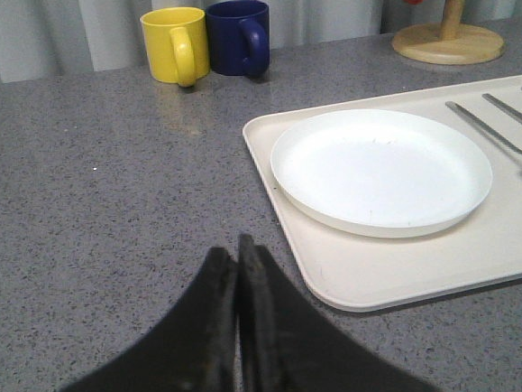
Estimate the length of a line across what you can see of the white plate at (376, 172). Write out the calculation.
Actual span ≈ 18.3 cm
Opposite edges: (273, 173), (491, 173)
Span in pixels = 491 − 273 = 218 px
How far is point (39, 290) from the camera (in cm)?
32.5
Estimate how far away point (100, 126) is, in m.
0.529
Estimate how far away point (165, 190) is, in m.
0.416
